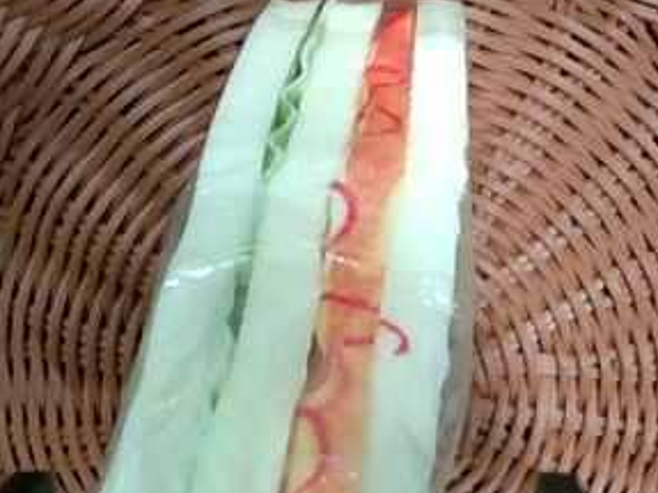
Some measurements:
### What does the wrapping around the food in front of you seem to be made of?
It seems to be made of clear plastic.

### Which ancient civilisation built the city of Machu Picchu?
Machu Picchu was built by the Inca.

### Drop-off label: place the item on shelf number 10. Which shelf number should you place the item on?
You should place the item on shelf number 10.

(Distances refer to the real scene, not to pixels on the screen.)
### What's the spatial distance between the spot at (402, 163) and the spot at (480, 244)? Use a full sentence.
The segment joining the spot at (402, 163) and the spot at (480, 244) has a length of 2.4 inches.

### What distance separates the spot at (631, 345) from the sandwich at (317, 407)? Use a full sentence.
Between the spot at (631, 345) and the sandwich at (317, 407), the distance is 4.6 inches.

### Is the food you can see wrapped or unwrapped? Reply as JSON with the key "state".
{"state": "wrapped"}

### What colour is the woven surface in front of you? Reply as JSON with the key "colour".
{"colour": "brown"}

### Is the sandwich at (317, 407) less than 10 inches from the camera? Yes or no?
Yes

### Estimate the camera's range to the spot at (315, 173). Use a full sentence.
From where the picture was taken, the spot at (315, 173) is about 6.6 inches away.

